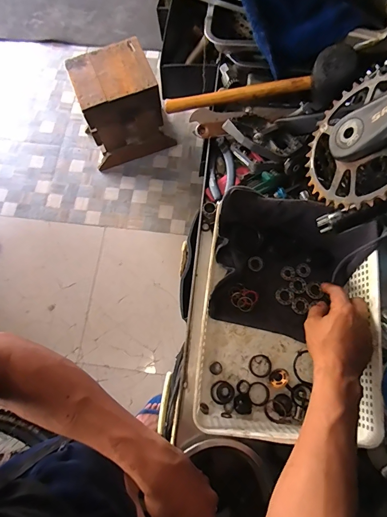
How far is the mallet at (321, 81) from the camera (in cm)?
60.6
